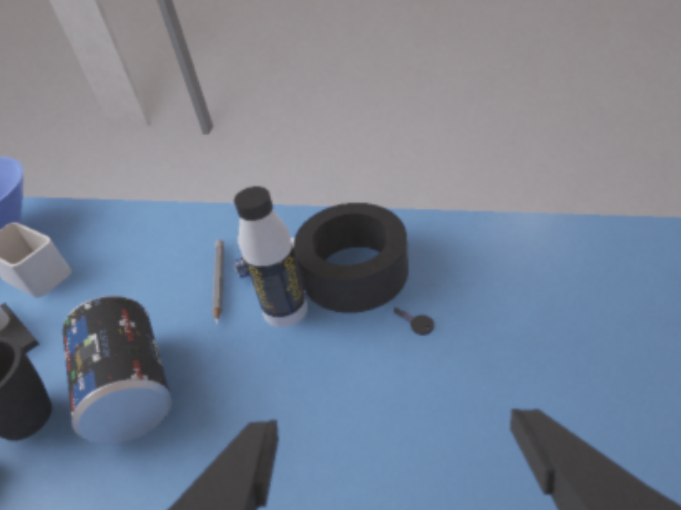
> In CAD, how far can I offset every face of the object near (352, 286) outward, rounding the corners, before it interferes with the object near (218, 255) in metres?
0.08 m.
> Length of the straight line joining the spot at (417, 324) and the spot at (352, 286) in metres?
0.07 m.
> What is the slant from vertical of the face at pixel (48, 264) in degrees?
0°.
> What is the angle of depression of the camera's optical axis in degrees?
43°.
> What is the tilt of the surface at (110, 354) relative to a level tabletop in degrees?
13°.
